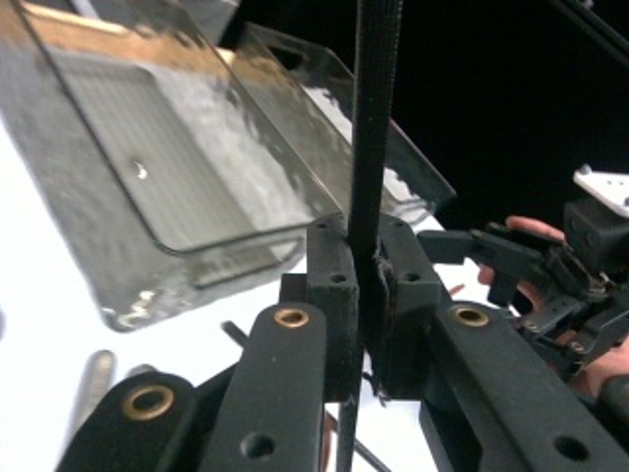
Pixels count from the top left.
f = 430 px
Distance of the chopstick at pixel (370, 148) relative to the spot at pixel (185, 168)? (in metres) Roughly 0.308 m.
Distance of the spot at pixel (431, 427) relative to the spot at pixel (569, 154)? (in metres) Roughly 1.141 m.
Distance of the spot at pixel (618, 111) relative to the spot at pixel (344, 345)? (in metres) Roughly 1.164 m.
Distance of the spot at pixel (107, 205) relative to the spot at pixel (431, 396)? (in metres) Roughly 0.190 m.
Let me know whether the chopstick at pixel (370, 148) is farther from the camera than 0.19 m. No.
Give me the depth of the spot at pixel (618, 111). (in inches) Roughly 38.1 in.
